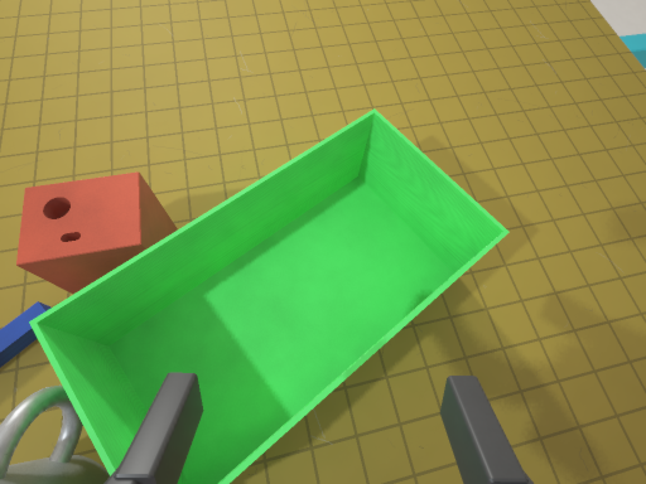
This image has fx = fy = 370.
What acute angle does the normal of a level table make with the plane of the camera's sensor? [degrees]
65

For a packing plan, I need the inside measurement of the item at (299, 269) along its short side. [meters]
0.110

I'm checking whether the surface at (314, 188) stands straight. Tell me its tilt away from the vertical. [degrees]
0

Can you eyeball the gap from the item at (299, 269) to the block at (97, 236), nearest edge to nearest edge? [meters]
0.004

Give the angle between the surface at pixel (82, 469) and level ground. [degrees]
90

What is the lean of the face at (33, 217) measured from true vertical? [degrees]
90

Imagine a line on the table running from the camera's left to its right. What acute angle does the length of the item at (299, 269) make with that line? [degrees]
40

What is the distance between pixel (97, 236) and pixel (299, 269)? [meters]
0.130

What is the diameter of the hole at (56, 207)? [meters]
0.014

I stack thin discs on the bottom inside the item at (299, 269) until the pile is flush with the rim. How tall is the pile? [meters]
0.073

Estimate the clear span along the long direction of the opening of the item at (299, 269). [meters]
0.220

